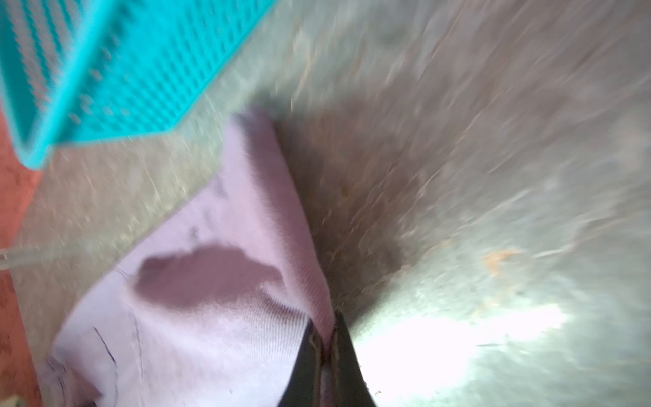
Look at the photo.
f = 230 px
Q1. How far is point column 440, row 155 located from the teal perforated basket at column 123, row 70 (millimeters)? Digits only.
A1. 217

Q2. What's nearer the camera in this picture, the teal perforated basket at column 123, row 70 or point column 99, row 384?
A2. teal perforated basket at column 123, row 70

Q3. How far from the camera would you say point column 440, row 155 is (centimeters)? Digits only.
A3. 14.4

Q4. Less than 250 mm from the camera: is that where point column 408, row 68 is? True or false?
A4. true

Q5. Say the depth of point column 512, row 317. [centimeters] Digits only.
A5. 13.3

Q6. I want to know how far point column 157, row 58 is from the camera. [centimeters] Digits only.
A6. 16.1

